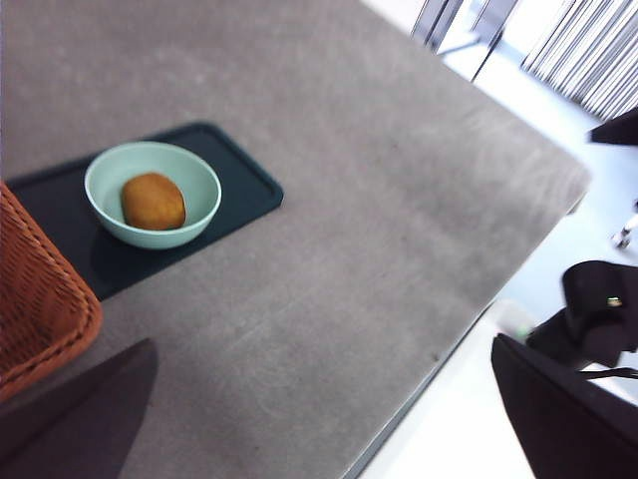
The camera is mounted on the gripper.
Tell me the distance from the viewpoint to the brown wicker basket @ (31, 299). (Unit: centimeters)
36.5 cm.
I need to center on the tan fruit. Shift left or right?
Left.
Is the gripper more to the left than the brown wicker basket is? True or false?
False.
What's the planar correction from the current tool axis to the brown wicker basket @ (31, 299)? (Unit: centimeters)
Left by 23.8 cm, down by 10.2 cm.
